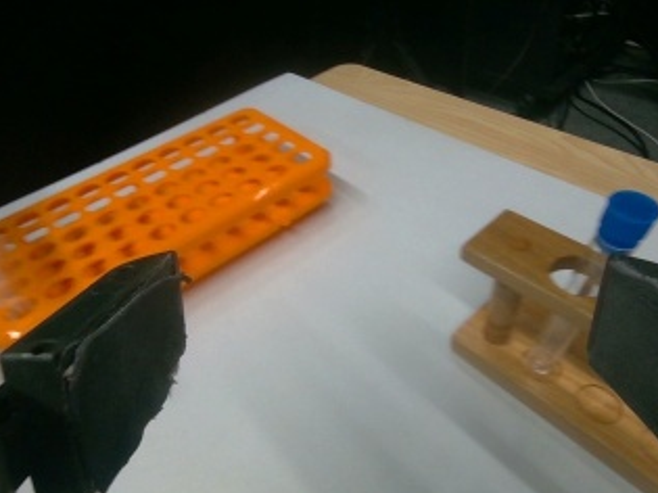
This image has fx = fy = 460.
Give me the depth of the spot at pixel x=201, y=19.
Its depth is about 112.3 centimetres.
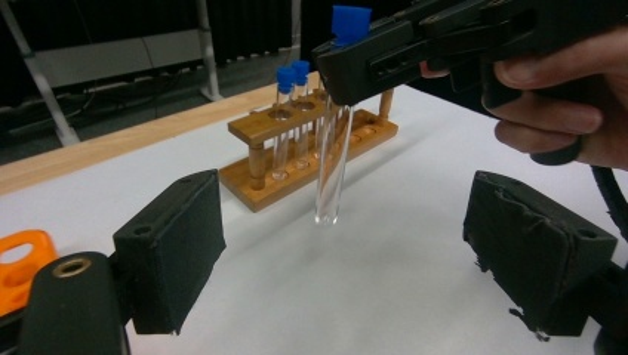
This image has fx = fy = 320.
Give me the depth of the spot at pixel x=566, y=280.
Its depth is about 6.2 centimetres.
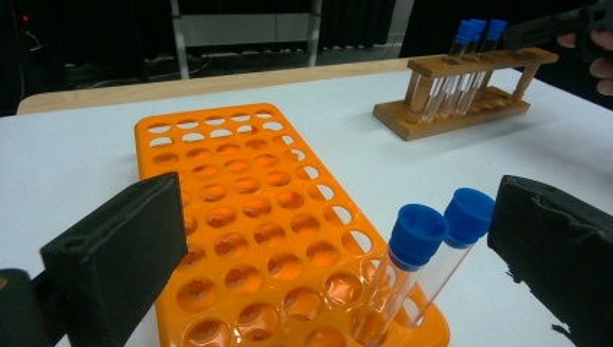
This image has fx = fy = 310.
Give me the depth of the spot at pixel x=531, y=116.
Its depth is about 45.8 centimetres.
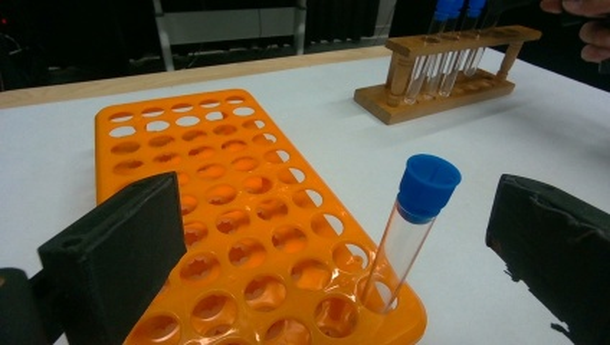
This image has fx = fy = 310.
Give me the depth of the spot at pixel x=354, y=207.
Its depth is about 25.1 centimetres.
